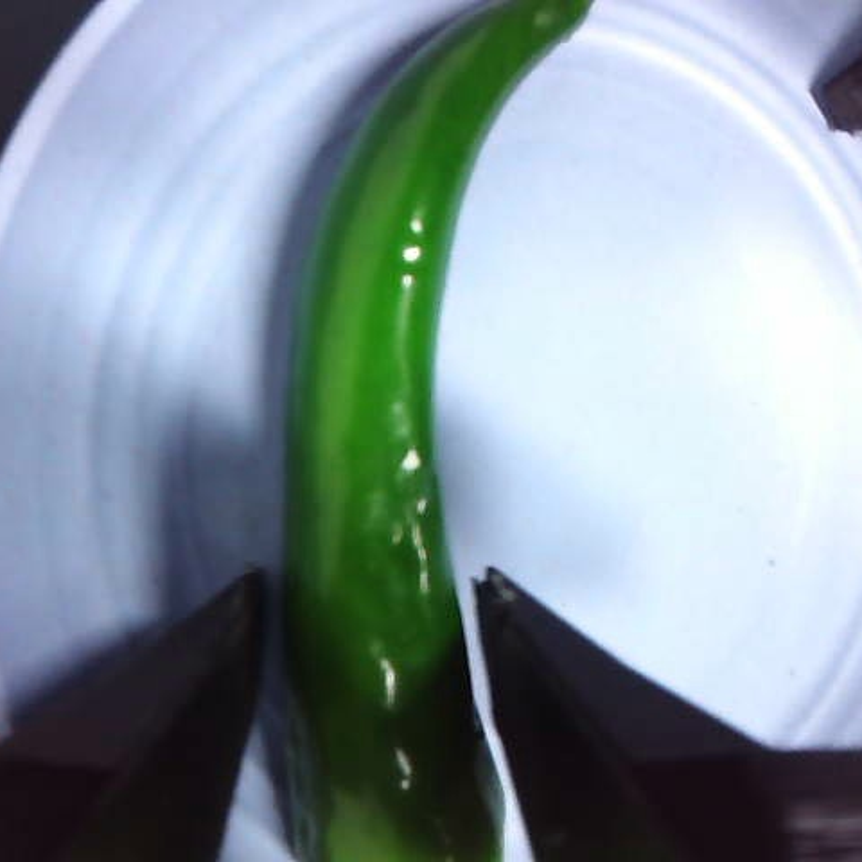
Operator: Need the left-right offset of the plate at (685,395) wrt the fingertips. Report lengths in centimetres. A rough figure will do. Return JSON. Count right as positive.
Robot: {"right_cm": 6}
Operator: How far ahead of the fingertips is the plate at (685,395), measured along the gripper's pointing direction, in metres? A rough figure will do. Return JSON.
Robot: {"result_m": 0.05}
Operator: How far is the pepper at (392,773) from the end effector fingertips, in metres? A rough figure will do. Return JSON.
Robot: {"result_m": 0.03}
